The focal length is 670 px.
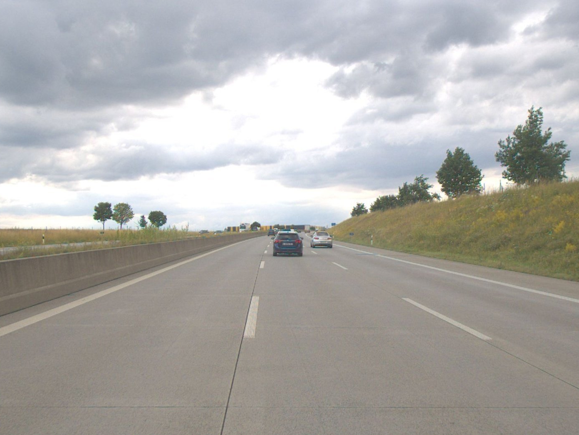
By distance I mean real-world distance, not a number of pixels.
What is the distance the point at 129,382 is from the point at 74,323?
4679mm

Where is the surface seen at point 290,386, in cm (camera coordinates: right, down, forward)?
(1, 158, 656)

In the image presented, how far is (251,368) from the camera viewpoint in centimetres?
736

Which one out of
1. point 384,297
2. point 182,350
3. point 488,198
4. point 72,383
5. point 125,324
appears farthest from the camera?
point 488,198

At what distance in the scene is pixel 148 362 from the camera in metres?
7.71

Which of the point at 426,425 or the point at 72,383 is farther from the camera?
the point at 72,383

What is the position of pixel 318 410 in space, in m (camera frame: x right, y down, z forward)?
(0.25, 1.57, 5.72)

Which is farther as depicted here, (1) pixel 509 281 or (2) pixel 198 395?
(1) pixel 509 281

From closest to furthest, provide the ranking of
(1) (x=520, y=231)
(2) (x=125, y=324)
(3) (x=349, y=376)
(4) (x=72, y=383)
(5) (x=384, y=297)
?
(4) (x=72, y=383) < (3) (x=349, y=376) < (2) (x=125, y=324) < (5) (x=384, y=297) < (1) (x=520, y=231)

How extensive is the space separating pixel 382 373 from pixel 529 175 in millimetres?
64463

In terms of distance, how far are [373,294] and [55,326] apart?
7817 mm

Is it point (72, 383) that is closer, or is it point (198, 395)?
point (198, 395)

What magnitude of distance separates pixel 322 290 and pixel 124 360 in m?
9.83

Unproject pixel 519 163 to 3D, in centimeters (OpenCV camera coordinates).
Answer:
(2335, -515, 6801)

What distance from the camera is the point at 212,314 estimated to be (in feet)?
39.7

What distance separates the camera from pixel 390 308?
13283mm

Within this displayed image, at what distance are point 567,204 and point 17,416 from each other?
4205 cm

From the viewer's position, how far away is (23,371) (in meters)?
7.35

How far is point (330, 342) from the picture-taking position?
9.25 m

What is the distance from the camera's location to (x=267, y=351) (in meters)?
8.44

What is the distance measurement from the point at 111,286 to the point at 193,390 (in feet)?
40.8

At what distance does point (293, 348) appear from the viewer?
8.65 meters

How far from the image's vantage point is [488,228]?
4843 cm
